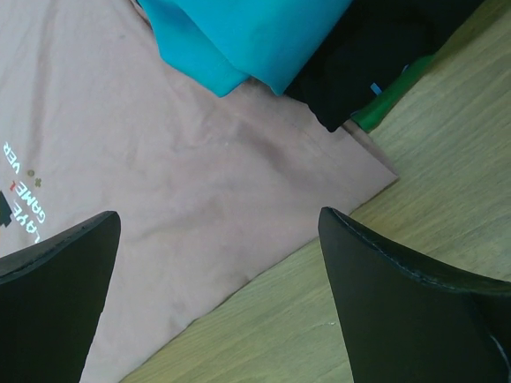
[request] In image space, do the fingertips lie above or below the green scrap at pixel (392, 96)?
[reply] Below.
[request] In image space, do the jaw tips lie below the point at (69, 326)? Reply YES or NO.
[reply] NO.
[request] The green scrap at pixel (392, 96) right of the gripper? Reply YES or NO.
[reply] YES.
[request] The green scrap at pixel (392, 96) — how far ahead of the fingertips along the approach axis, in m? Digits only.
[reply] 0.086
